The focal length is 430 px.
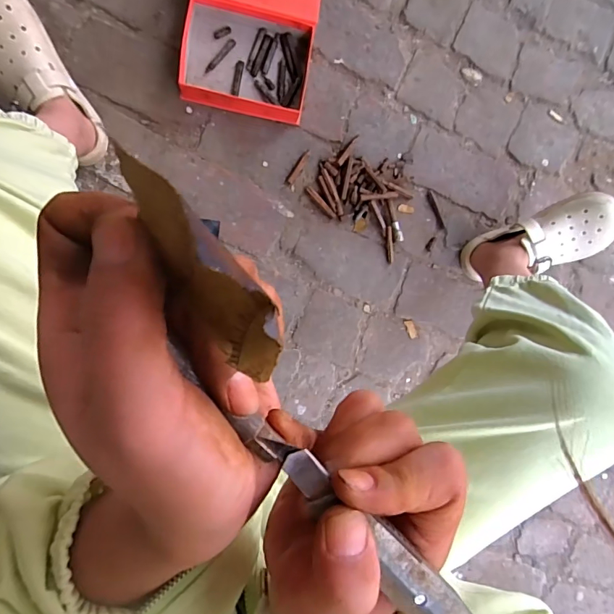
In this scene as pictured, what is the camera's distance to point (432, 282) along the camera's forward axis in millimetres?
828

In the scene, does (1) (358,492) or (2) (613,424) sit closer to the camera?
(1) (358,492)

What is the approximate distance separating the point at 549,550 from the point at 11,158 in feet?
3.746

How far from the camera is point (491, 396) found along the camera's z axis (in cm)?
41.3

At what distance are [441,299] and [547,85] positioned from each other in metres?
0.471

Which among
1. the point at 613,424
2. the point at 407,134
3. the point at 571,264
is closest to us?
the point at 613,424

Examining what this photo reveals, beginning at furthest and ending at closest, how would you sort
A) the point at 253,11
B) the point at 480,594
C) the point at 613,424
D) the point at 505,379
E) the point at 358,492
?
the point at 253,11 → the point at 505,379 → the point at 613,424 → the point at 480,594 → the point at 358,492

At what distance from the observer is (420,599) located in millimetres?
159

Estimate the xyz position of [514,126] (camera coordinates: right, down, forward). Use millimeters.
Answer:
(405, -353, 840)

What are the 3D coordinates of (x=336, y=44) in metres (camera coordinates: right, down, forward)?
(0.053, -0.472, 0.774)

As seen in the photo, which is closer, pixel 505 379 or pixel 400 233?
pixel 505 379

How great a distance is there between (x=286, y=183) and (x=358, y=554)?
70.8 centimetres

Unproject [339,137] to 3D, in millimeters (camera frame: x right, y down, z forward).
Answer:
(59, -308, 784)

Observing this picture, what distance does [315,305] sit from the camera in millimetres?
800

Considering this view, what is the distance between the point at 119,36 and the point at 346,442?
2.719 ft

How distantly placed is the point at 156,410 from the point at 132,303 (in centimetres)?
3.0

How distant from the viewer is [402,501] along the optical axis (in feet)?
0.476

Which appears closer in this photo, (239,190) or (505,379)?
(505,379)

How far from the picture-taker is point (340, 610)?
13.3cm

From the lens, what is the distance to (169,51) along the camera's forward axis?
740mm

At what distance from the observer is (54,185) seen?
0.453 metres

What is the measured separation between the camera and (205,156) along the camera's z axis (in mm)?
758

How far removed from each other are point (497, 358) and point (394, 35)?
66.1 cm
